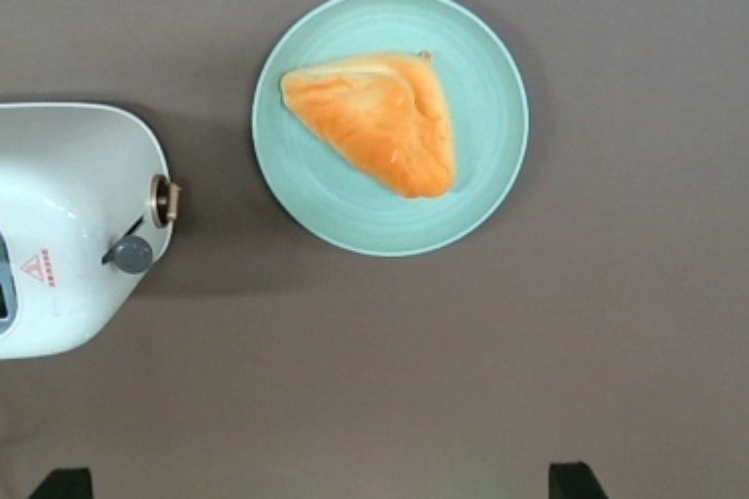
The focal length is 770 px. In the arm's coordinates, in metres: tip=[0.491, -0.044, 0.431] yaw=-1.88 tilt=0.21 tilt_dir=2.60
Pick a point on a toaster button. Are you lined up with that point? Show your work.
Toaster button: pixel (131, 255)
Going straight down, the gripper lands at: (392, 83)
Gap right in the image ~ -0.154 m
Gap up in the image ~ -0.083 m
Image right, in the arm's axes = (cos(yaw), sin(yaw)) = (cos(-1.88), sin(-1.88)) = (-0.304, -0.953)
Image up, in the arm's axes = (-sin(yaw), cos(yaw)) = (0.953, -0.304)
Move = gap right * image right + gap up * image up = -0.154 * (-0.304, -0.953) + (-0.083) * (0.953, -0.304) = (-0.032, 0.172) m
New position = tip + move = (0.491, -0.044) + (-0.032, 0.172) = (0.459, 0.128) m
Distance to move = sqrt((-0.032)**2 + 0.172**2) = 0.175 m
Lined up (within 0.02 m)? 0.175 >= 0.02, so no
